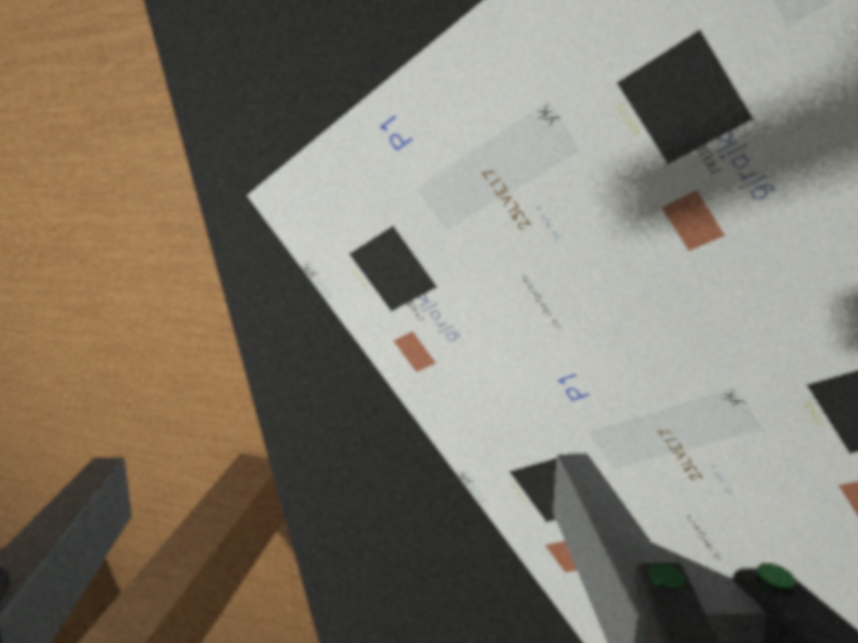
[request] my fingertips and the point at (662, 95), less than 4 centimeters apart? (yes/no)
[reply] No.
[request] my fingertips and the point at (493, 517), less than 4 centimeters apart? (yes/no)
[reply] No.
